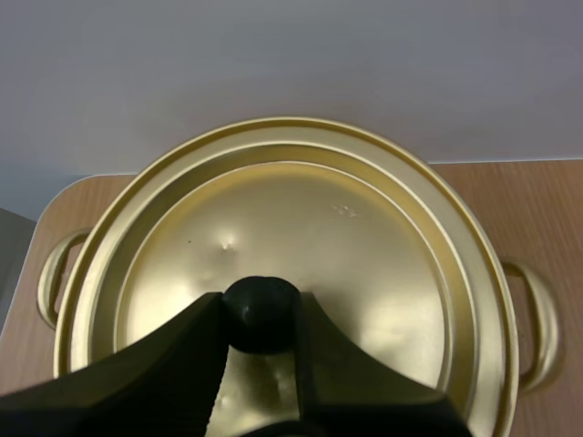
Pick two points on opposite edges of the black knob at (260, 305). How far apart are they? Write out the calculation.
Real span ≈ 2.6 cm
Endpoints: (260, 276), (260, 353)
Span in the image = 353 − 276 = 77 px
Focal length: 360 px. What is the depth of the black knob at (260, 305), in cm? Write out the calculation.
Depth = focal length × real span ÷ span in the image = 360 × 2.6 ÷ 77 = 12.2 cm
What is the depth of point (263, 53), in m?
0.155
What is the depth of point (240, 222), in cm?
16.8
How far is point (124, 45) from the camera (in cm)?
15.3
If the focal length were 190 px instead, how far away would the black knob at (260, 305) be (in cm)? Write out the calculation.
Depth = focal length × real span ÷ span in the image = 190 × 2.6 ÷ 77 = 6.4 cm
